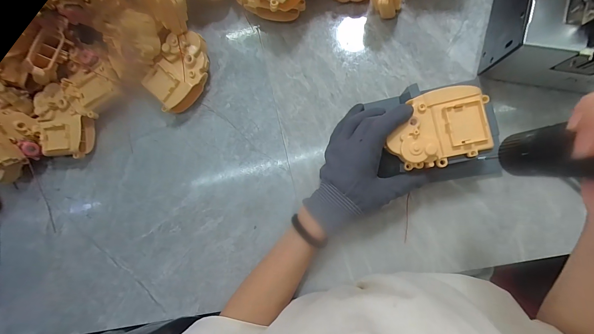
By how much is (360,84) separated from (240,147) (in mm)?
177

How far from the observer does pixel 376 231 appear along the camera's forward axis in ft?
1.082

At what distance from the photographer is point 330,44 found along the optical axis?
1.147 feet

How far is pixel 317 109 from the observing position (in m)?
0.347

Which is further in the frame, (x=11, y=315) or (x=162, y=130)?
(x=11, y=315)

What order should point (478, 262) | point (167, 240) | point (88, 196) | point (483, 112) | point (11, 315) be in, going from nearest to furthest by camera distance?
point (483, 112) → point (478, 262) → point (167, 240) → point (88, 196) → point (11, 315)

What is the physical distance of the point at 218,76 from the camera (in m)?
0.375

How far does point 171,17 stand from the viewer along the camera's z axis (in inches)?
12.54

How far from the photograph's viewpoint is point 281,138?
355mm

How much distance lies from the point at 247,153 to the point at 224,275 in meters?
0.167

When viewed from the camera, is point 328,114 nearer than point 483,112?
No

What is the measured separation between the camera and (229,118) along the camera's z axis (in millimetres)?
364

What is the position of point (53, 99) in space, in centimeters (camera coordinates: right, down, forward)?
(-35.2, -9.7, 38.4)

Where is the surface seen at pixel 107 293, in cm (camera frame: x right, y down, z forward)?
(-28.0, 18.7, 39.5)

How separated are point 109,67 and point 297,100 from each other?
0.884 feet

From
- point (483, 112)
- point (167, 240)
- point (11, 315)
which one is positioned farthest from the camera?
point (11, 315)

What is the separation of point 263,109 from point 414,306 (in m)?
0.278

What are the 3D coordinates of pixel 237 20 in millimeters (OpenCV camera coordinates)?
(-84, -206, 375)

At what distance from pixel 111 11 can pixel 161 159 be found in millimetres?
198

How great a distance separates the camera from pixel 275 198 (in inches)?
13.84

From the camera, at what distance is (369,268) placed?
1.072 ft

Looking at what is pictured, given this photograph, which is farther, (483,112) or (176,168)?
(176,168)

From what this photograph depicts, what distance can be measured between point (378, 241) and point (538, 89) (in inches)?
10.06
